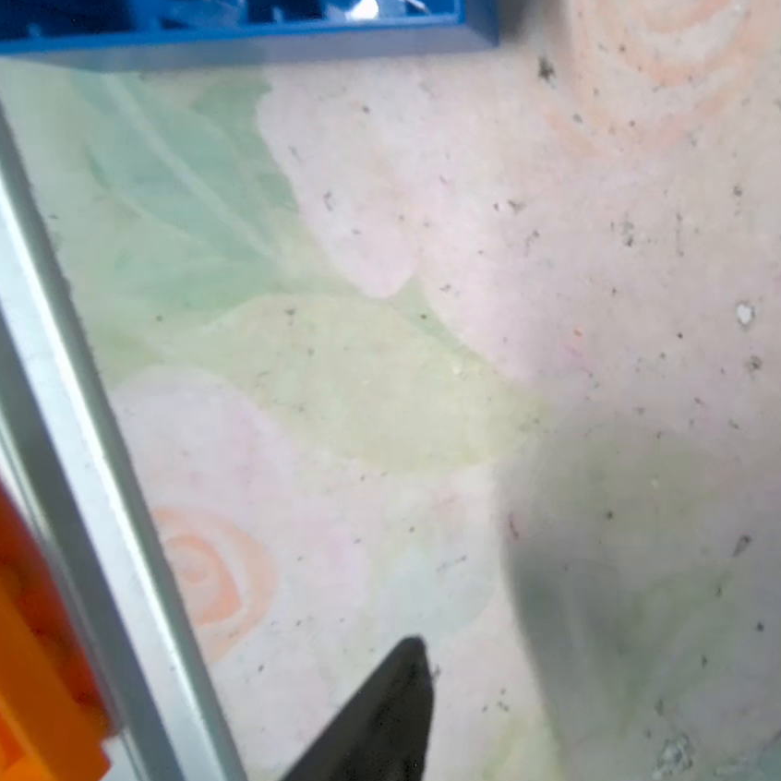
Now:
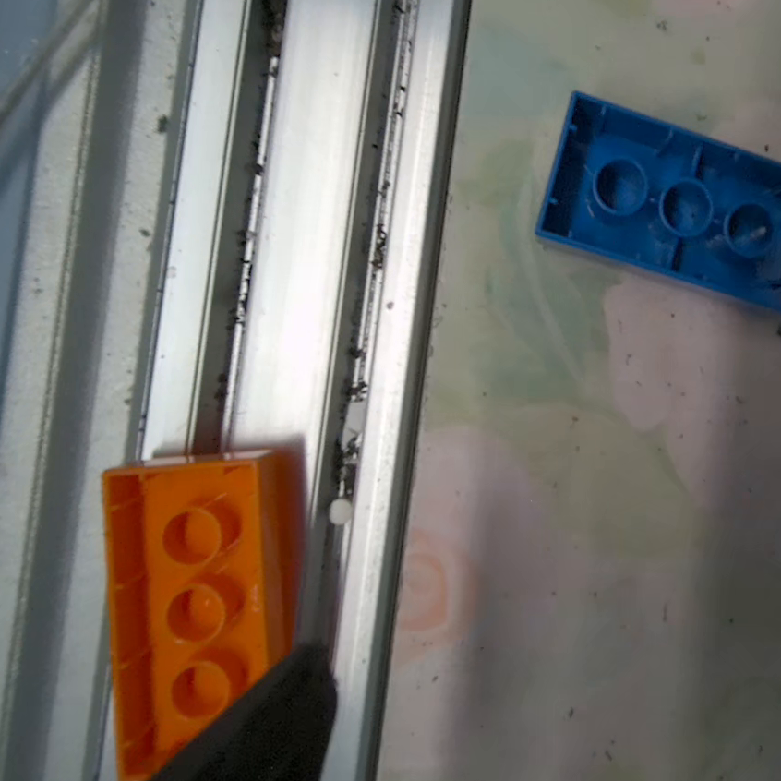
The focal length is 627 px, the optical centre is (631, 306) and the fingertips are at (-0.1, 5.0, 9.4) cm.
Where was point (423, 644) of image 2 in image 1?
[231, 635]
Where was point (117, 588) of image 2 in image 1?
out of view
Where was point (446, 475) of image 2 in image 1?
[162, 436]
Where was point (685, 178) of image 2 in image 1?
out of view
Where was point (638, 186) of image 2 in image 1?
out of view
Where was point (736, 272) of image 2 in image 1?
out of view
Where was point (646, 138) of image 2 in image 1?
out of view
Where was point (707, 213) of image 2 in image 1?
out of view
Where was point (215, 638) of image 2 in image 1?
out of view
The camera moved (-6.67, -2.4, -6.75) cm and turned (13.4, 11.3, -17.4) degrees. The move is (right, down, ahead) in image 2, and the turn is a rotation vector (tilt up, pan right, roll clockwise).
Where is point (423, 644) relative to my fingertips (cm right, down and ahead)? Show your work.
Match in image 1: (231, 635)
Lens distortion: small
Without the rotation = (231, 635) rotated by (-13.4, -11.3, 17.4) degrees = (-210, 726)
Disparity in x = -210 − 423 = -633 px
Pixels from centre = -210 − 631 = -841 px
Depth = (focal length × move right − pixels from centre × move ahead) / disparity = (627 × (-6.67) − (-841) × (-6.75)) / (-633) = (-4182.09 − 5676.75) / (-633) = -9858.84 / (-633) = 15.6 cm
Right of the camera ≈ -5.2 cm
Down from the camera ≈ 7.9 cm
From the fingertips = (right, down, depth) − fingertips = (-5.2, 7.9, 15.6) − (-0.1, 5.0, 9.4) = (-5.1, 2.9, 6.2) cm
Is that point where the fingertips would close? no
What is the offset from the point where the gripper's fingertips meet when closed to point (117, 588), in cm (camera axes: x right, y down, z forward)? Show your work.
Match in image 1: out of view, so can't triangulate
Depth ≈ 13.5 cm
Right of the camera ≈ -11.1 cm
Down from the camera ≈ 5.7 cm
From the fingertips = (right, down, depth) − fingertips = (-11.1, 5.7, 13.5) − (-0.1, 5.0, 9.4) = (-11.0, 0.7, 4.1) cm
Is that point where the fingertips would close? no
